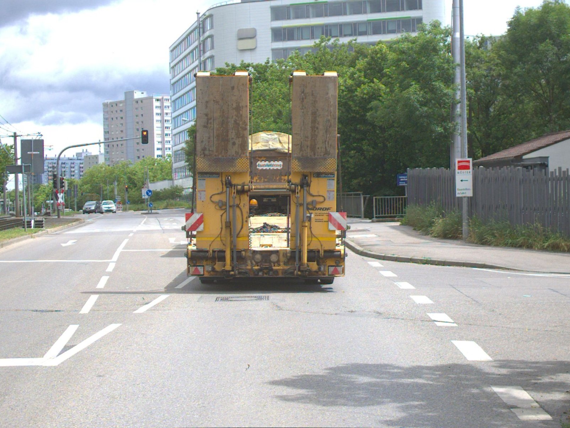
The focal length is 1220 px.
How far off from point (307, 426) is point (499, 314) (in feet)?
27.1

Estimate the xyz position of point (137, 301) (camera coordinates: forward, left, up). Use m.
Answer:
(17.60, 2.13, -1.26)

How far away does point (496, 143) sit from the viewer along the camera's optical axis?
2153 inches

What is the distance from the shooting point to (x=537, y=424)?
27.1 feet

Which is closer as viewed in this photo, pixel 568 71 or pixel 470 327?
pixel 470 327

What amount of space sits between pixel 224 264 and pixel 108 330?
18.4ft

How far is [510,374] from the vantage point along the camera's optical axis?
10645 mm

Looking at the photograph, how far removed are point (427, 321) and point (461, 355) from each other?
10.2 ft

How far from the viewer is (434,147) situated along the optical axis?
175 ft

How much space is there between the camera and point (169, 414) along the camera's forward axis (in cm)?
847

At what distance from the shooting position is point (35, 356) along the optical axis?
448 inches

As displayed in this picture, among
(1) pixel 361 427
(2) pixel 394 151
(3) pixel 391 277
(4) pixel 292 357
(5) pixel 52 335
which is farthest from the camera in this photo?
(2) pixel 394 151

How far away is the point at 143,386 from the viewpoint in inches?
383

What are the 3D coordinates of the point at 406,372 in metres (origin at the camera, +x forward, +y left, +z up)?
(10.71, -1.06, -1.38)

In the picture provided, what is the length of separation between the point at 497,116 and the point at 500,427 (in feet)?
156

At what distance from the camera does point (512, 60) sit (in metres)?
53.9

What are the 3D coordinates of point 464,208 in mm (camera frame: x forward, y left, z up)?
(34073, -4991, 150)

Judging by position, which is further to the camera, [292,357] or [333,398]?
[292,357]

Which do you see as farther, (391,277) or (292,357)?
(391,277)

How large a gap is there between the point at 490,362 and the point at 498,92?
42.9 m

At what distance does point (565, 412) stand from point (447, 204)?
2720cm

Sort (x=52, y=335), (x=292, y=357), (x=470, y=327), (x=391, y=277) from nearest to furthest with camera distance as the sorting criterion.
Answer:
(x=292, y=357)
(x=52, y=335)
(x=470, y=327)
(x=391, y=277)

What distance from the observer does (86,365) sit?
1077 cm
